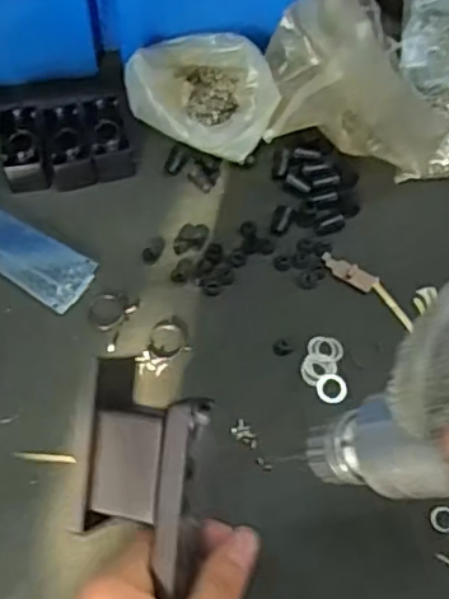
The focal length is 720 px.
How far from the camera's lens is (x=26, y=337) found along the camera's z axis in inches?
18.73

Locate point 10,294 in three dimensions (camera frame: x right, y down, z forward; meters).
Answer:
(-0.146, -0.003, 0.490)

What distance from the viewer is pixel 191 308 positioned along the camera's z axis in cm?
49.1

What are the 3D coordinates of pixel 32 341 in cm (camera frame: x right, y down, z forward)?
(-12.8, 2.8, 47.4)

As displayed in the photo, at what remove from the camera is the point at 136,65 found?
50.9cm

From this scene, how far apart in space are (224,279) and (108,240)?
3.38 inches

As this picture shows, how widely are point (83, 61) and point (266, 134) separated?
14.9 cm

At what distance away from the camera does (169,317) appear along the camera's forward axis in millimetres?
487

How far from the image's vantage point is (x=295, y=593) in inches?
16.52

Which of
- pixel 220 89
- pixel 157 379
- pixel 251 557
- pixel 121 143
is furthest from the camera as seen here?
pixel 220 89

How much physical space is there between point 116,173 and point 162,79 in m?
0.081

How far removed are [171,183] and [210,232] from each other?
4.9 centimetres

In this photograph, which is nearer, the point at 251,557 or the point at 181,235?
the point at 251,557

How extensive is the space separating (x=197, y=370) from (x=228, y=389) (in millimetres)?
24

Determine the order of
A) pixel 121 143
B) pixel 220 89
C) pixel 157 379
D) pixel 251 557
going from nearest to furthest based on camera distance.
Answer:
pixel 251 557 → pixel 157 379 → pixel 121 143 → pixel 220 89

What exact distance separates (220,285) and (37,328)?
5.02 inches

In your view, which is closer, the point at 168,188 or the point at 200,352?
the point at 200,352

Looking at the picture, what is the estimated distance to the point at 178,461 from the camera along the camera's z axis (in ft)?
1.051

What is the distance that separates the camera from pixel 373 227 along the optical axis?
0.514 m

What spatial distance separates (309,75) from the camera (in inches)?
21.02

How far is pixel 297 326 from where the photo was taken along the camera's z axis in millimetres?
487

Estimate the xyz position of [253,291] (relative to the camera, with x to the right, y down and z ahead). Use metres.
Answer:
(0.020, -0.005, 0.499)
